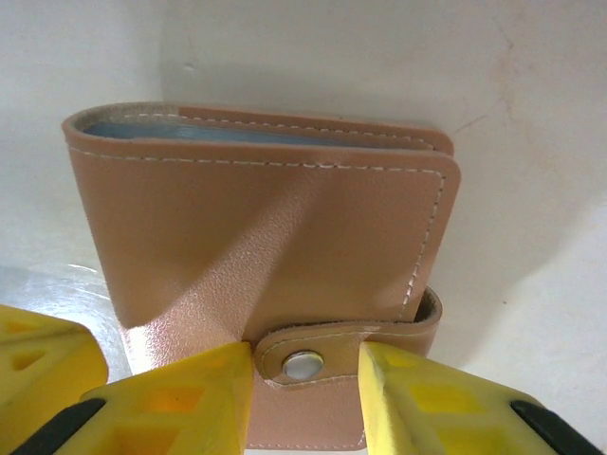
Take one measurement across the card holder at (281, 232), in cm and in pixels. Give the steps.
Real size ≈ 7.8 cm
Opposite edges: (102, 265), (437, 297)
Apparent size = √((437 - 102)² + (297 - 265)²) = 337 px
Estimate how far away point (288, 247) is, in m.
0.074
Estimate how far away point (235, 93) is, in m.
0.078
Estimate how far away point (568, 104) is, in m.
0.073
